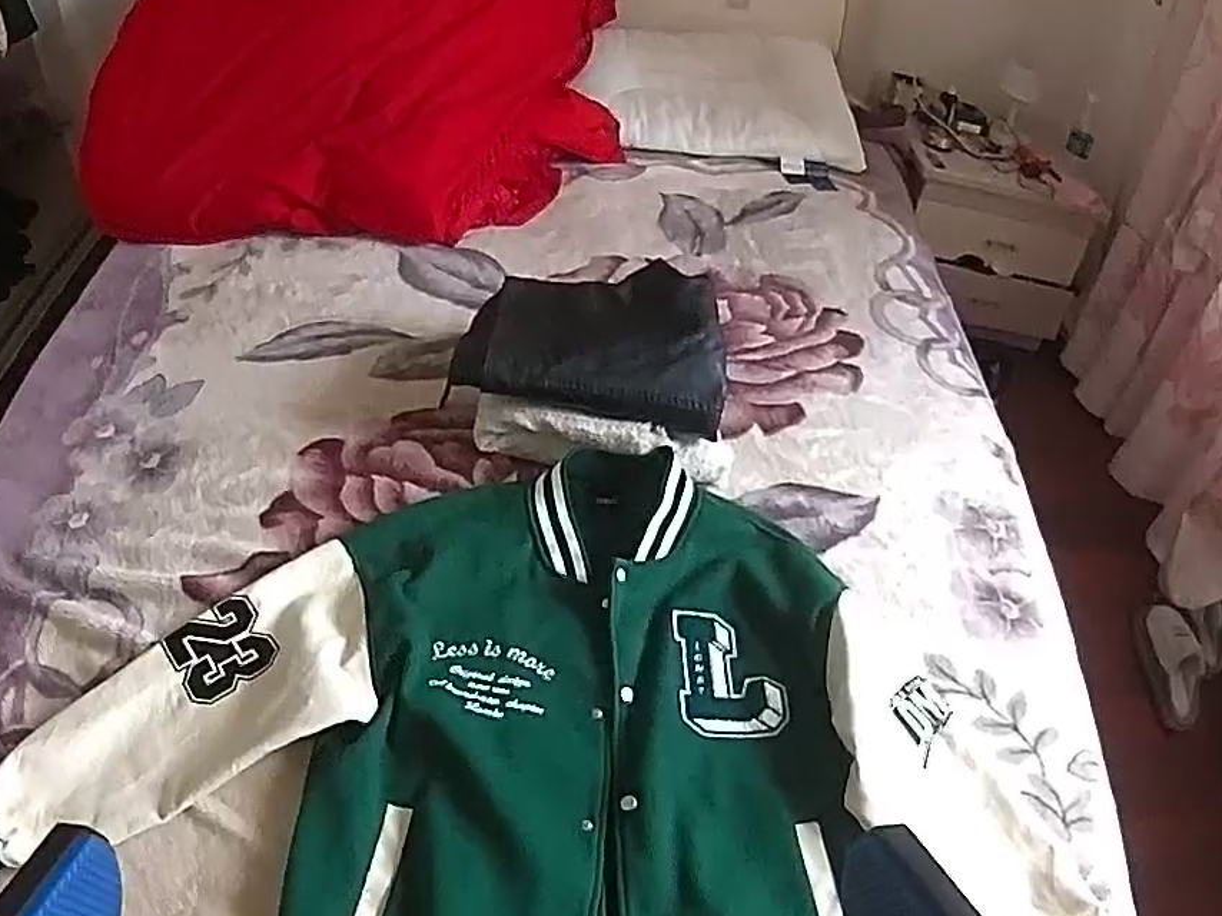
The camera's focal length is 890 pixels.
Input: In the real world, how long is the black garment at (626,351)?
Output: Approx. 0.35 metres.
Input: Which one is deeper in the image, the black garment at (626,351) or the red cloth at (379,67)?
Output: The red cloth.
